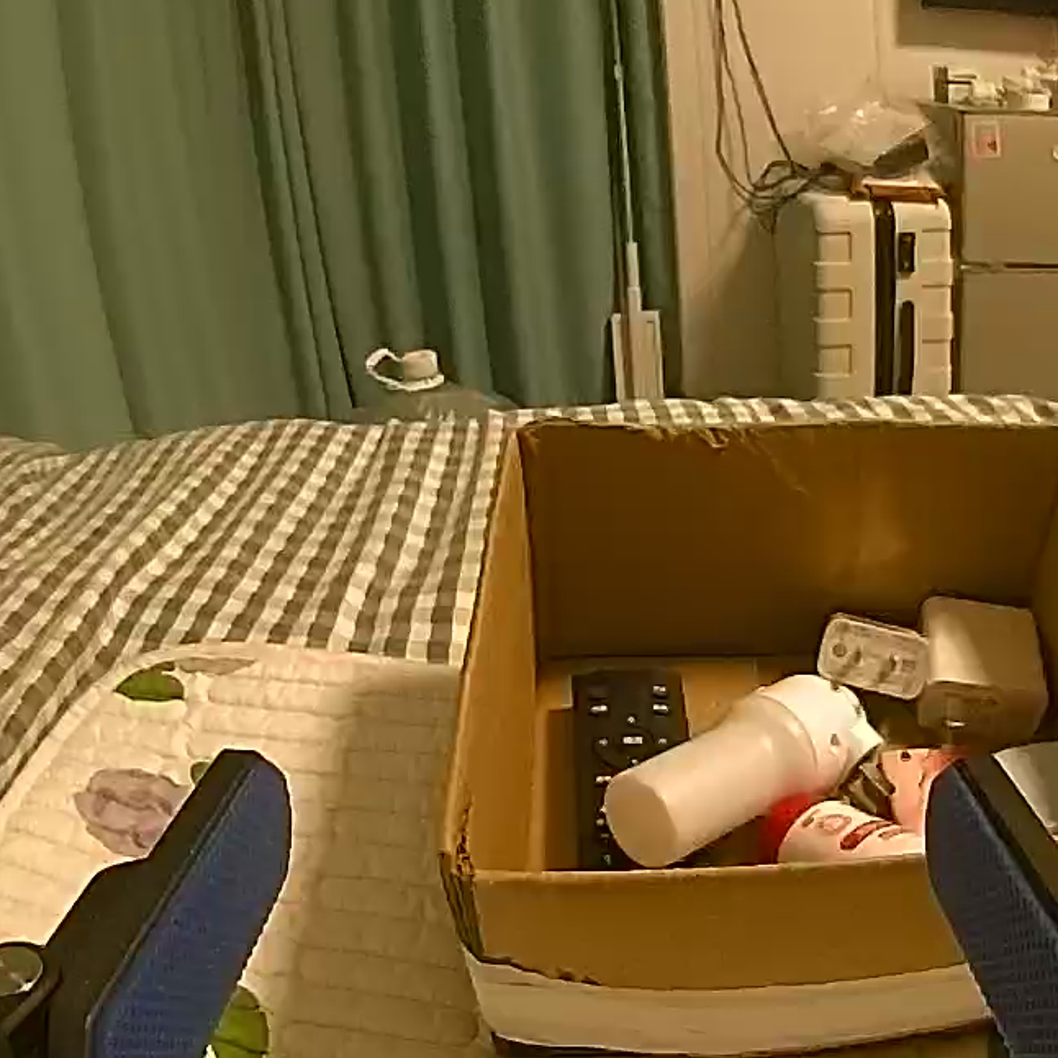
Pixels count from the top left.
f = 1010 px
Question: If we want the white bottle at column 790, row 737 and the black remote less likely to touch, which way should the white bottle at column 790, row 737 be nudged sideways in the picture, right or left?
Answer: Right.

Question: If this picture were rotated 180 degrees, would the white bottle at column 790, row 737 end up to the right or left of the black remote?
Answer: Left.

